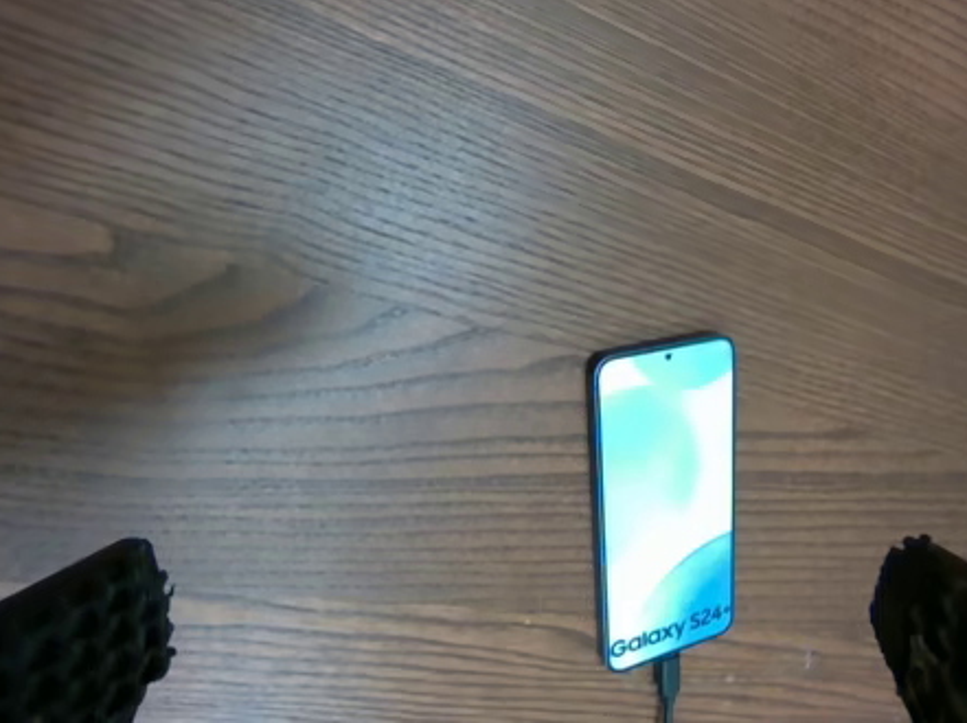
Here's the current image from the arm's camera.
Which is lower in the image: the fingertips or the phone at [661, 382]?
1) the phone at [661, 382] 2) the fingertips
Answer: 2)
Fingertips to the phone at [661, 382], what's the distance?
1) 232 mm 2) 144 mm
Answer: 1)
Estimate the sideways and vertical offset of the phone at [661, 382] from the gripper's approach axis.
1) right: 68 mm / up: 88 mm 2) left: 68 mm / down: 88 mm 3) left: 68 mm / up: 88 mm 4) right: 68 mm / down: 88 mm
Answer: 4)
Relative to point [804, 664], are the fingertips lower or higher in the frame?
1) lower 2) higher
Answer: 2)
